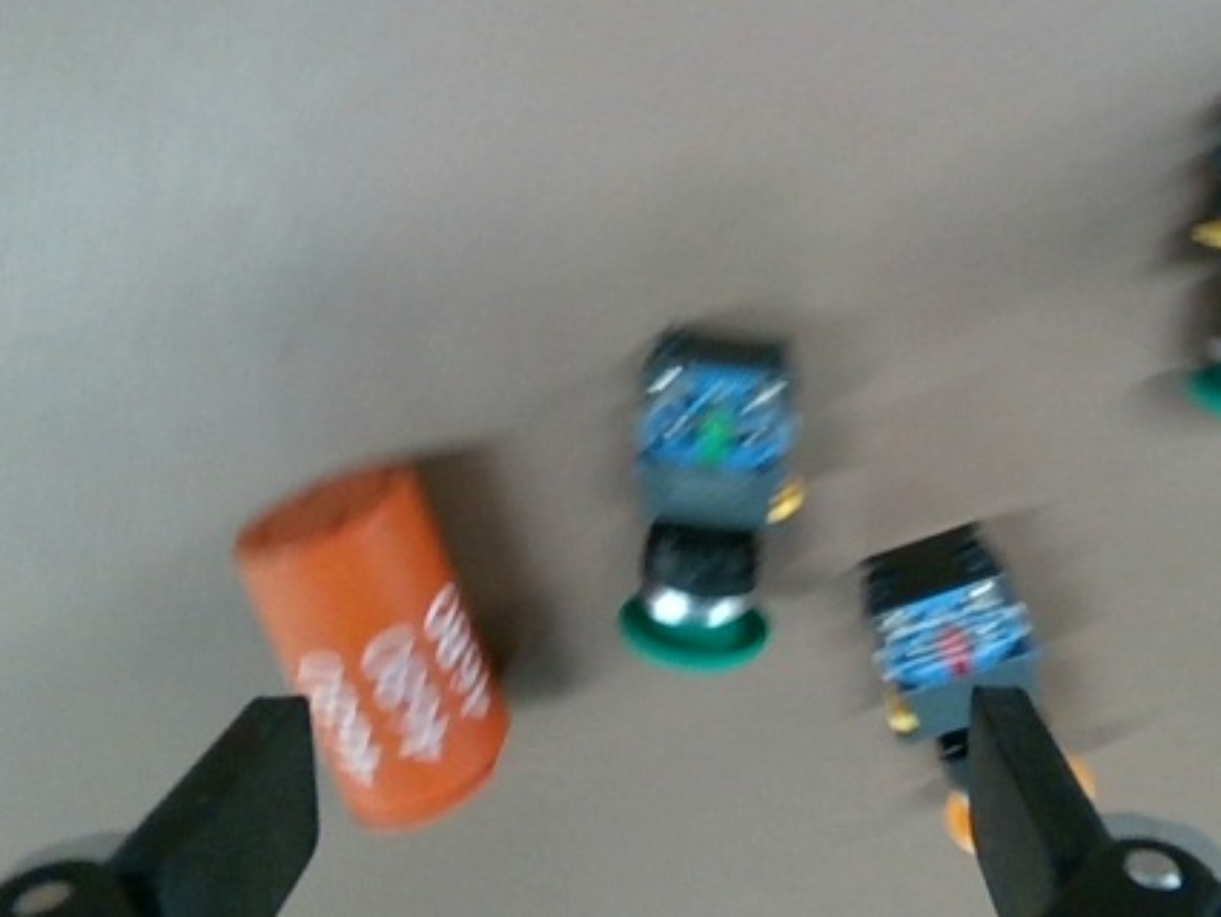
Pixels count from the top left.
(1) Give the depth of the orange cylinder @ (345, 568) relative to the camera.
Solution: ~26.2 cm.
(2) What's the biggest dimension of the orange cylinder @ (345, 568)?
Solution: ~8.8 cm.
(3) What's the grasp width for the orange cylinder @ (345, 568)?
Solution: ~4.4 cm.
